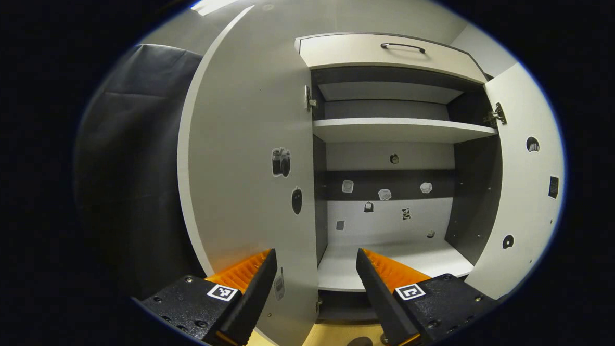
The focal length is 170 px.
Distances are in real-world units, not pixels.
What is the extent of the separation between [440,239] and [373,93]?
2.250 ft

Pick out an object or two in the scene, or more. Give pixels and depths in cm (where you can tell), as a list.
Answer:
- shoe cabinet (395,129): 33.3 cm
- bottom shelf (429,258): 37.5 cm
- handle (402,47)

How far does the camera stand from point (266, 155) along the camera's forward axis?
174 mm

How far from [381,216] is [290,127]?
49.3 cm

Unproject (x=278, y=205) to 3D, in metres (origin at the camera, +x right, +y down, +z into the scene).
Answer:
(-0.035, 0.045, 0.196)

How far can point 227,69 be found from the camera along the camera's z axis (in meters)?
0.10

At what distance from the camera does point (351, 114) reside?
565 mm

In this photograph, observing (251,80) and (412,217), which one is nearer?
(251,80)

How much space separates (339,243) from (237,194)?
0.58 metres

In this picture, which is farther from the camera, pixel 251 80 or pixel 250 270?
pixel 251 80

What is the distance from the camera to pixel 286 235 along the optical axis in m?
0.21

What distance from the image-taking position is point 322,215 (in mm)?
513

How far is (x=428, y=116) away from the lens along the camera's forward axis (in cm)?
46.5

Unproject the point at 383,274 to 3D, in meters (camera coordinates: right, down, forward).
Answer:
(0.052, 0.081, 0.087)

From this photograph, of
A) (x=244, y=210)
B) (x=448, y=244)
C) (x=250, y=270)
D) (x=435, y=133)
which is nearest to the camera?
(x=250, y=270)

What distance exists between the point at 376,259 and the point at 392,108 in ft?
1.94

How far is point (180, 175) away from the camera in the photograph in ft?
0.28

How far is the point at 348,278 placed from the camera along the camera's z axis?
14.97 inches
